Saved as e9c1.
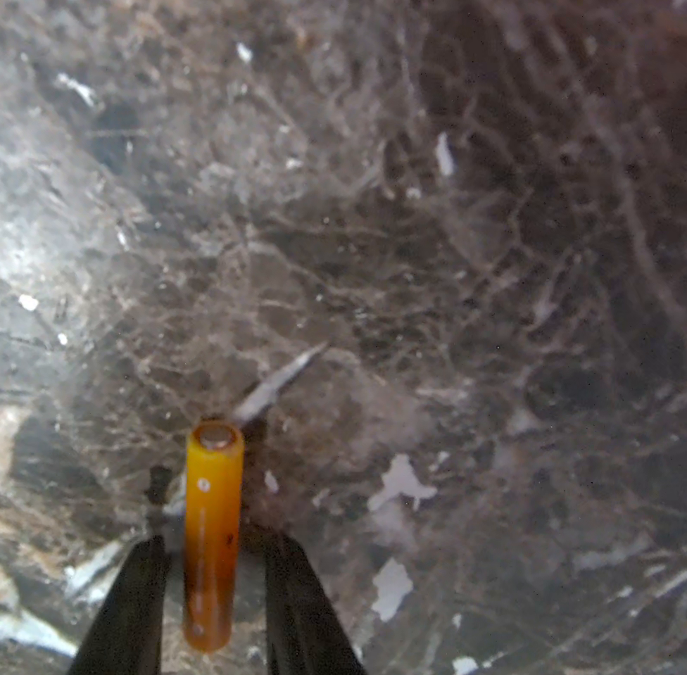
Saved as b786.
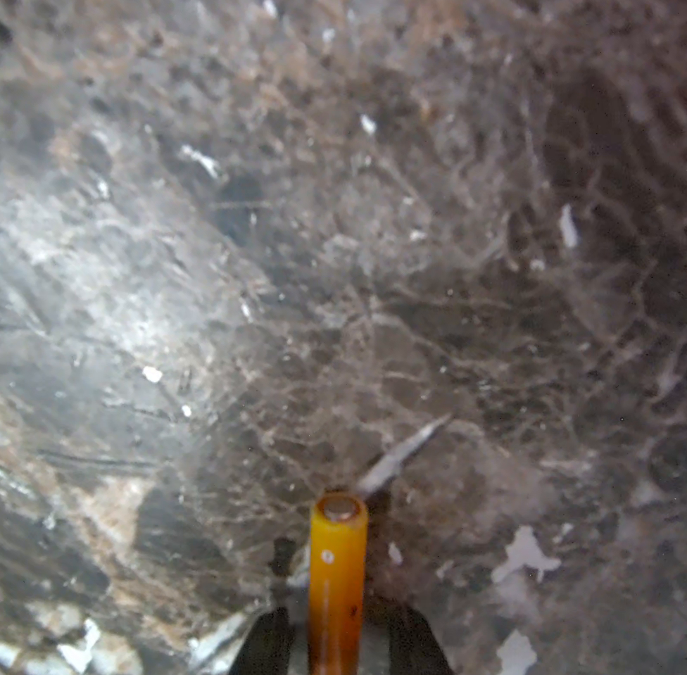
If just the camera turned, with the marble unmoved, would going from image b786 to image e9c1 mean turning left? no
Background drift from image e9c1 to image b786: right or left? right
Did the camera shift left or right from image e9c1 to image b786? left
